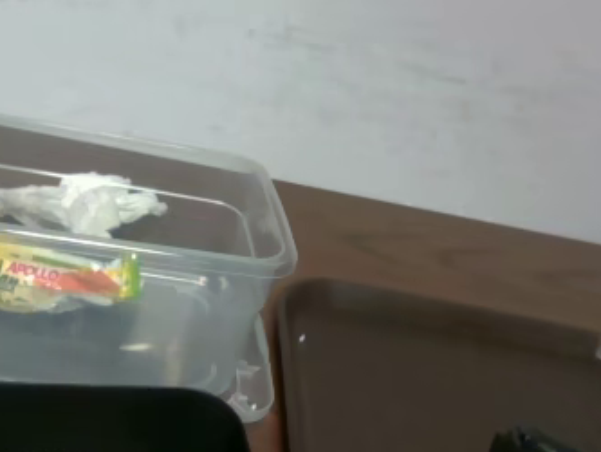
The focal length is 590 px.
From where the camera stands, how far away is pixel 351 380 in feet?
1.229

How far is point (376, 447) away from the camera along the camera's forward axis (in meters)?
0.331

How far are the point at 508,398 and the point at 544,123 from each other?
0.325 meters

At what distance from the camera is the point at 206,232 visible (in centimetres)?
40.0

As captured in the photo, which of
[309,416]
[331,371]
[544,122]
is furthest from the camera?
[544,122]

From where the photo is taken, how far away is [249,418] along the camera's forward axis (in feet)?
1.037

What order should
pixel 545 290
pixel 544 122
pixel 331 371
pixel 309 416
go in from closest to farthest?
1. pixel 309 416
2. pixel 331 371
3. pixel 545 290
4. pixel 544 122

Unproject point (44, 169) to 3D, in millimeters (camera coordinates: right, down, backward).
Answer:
(-168, -38, -367)

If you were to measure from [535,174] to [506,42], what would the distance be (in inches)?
5.72

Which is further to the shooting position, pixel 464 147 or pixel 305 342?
pixel 464 147

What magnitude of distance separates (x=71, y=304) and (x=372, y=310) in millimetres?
244

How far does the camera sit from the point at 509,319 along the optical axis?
1.567 feet

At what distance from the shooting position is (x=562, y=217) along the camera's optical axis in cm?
68.4

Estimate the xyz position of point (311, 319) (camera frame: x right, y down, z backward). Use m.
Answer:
(0.006, 0.066, -0.421)

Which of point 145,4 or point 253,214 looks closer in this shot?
point 253,214

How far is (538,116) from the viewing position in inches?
24.55

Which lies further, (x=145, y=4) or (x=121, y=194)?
(x=145, y=4)

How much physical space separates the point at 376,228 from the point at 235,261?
333 millimetres

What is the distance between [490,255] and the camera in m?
0.601

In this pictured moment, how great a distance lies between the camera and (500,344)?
0.463 metres

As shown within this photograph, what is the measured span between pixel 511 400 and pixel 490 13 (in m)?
0.350

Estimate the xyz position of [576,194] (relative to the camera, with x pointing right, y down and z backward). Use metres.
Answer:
(0.288, -0.032, -0.672)

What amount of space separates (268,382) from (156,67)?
1.121 feet
